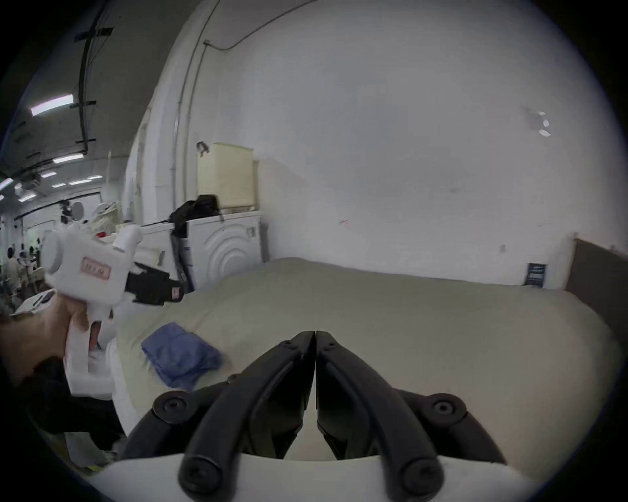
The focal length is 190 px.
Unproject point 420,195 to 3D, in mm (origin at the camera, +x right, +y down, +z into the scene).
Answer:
(571, -299, 869)

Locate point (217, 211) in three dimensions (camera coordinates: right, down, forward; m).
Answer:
(-0.610, -0.253, 1.060)

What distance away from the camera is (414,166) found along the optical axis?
84.3 centimetres

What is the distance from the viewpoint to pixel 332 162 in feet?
3.50

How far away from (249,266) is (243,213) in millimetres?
385

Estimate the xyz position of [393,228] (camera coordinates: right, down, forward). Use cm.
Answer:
(44.5, -12.7, 98.2)

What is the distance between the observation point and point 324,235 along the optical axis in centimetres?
120.2

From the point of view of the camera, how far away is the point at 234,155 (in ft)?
3.79

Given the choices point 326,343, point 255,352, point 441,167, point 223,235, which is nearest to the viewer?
point 326,343

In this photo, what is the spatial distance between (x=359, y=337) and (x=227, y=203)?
1.16 meters

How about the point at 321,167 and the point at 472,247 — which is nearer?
the point at 472,247

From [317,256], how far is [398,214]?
0.59 meters

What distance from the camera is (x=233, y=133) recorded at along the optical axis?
1418 millimetres

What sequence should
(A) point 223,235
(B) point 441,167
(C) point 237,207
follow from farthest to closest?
(C) point 237,207 → (A) point 223,235 → (B) point 441,167

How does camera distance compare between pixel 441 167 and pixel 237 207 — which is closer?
pixel 441 167

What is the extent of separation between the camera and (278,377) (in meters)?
0.06

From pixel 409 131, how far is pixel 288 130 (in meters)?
0.82

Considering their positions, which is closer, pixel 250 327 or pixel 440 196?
pixel 250 327

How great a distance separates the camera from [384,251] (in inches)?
40.70

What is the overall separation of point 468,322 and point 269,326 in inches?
26.86

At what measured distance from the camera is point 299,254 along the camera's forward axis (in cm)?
133.0

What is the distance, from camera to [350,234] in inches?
43.89

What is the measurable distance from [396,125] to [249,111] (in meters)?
1.26
